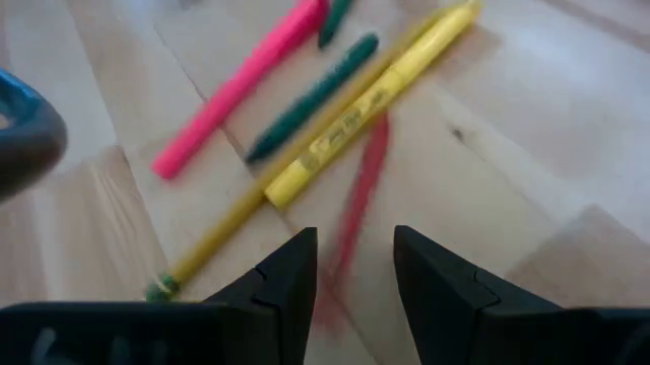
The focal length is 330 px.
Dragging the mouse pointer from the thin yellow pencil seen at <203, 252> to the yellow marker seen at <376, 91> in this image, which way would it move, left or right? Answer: right
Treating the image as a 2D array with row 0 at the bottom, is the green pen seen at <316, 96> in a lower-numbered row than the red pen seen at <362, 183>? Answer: no
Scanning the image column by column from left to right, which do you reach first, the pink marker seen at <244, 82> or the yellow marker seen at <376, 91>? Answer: the pink marker
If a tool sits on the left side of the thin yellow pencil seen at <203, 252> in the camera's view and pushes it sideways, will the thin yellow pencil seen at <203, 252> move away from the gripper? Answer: no
